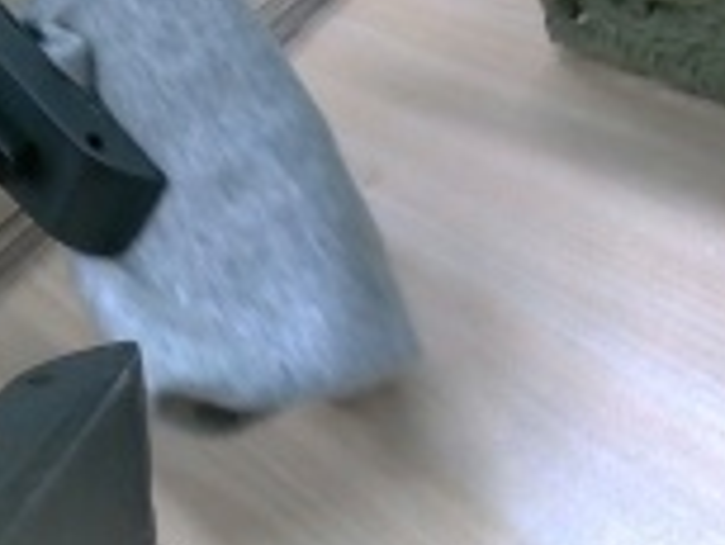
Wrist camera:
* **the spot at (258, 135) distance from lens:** 16.1 centimeters
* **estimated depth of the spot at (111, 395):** 9.0 centimeters
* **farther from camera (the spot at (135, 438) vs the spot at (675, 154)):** The spot at (675, 154)
